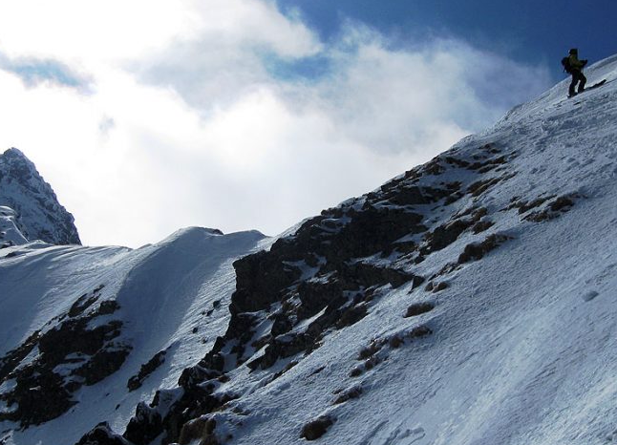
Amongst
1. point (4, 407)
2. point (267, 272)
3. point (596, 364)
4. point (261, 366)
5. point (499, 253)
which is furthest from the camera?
point (4, 407)

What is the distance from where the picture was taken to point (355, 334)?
2717 cm

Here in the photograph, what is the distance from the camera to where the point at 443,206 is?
129 ft

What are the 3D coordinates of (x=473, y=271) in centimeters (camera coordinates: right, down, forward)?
(718, 216, 2511)

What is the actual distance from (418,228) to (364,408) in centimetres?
1956

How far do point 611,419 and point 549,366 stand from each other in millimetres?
4402

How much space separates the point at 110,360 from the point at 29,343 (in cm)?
1650

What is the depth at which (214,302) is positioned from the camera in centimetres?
5743

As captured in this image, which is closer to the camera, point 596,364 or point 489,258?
point 596,364

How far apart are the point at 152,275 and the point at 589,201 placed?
54516mm

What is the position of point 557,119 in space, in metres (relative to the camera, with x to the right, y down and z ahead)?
(18.22, -7.50, 42.49)

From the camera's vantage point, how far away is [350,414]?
20090 millimetres

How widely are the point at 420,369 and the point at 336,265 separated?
19.4 m

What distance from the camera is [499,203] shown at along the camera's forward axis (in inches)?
1264

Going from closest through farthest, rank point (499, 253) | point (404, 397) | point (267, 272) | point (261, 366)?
point (404, 397)
point (499, 253)
point (261, 366)
point (267, 272)

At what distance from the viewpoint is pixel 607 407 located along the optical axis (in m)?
11.0

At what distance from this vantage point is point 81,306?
67830 mm

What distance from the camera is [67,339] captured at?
61793 millimetres

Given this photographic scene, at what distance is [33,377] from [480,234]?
50.4m

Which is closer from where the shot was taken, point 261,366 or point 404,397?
point 404,397

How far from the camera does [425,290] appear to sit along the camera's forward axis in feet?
86.5

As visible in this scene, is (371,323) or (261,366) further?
(261,366)

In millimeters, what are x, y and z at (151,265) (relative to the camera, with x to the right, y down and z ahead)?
(-19533, 5430, 71250)
